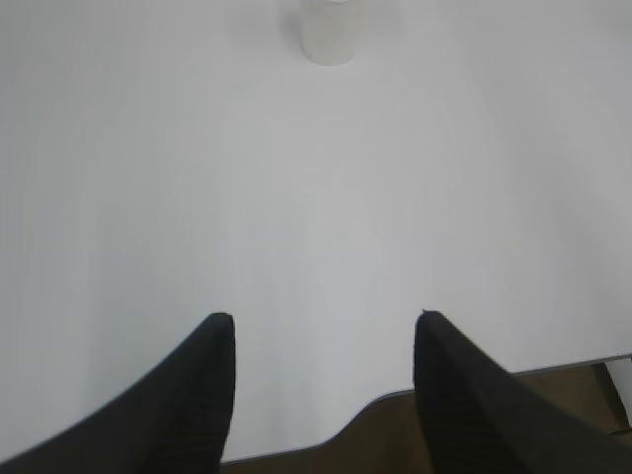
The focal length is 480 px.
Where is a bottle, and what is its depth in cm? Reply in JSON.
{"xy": [332, 22], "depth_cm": 44.0}
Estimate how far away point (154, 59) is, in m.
0.489
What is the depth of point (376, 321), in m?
0.360
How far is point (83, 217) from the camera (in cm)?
39.6
